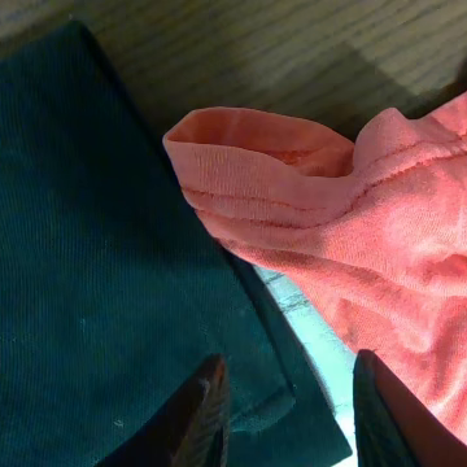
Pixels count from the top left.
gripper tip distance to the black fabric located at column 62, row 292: 0.083 meters
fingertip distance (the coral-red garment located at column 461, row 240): 0.070 meters
